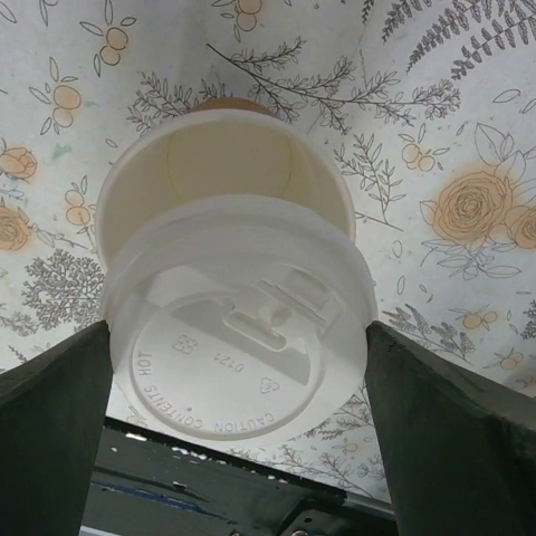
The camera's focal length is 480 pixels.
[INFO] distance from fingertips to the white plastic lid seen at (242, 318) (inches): 0.5
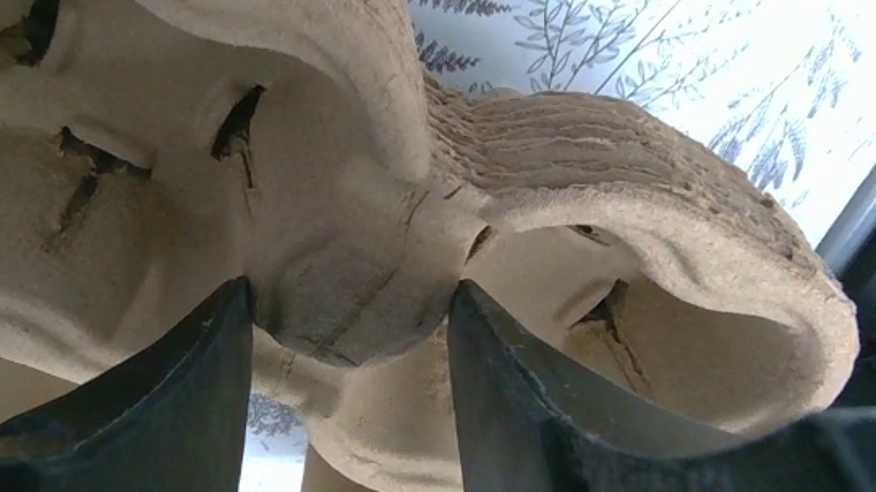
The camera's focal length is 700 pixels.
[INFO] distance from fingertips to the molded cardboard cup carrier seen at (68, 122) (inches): 2.9
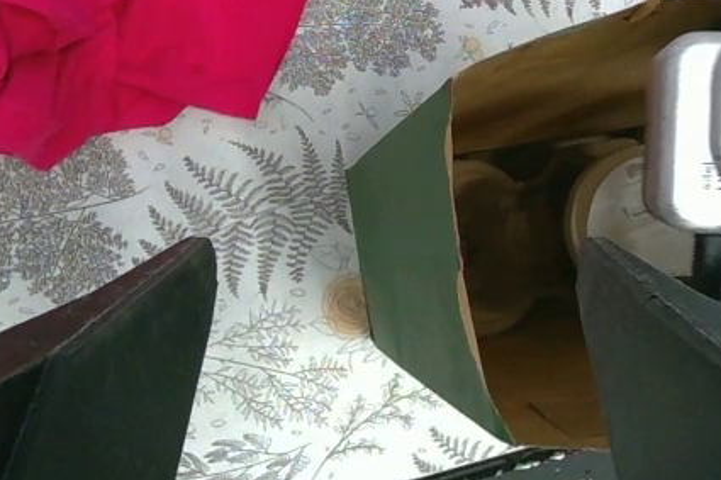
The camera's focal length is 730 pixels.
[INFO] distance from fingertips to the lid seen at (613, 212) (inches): 10.4
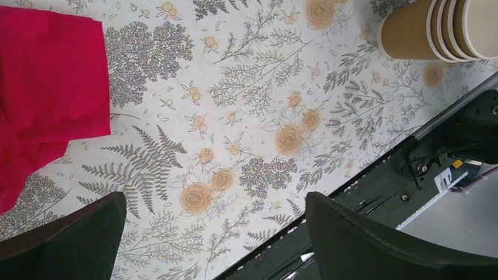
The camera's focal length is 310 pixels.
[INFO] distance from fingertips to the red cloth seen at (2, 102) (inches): 10.5
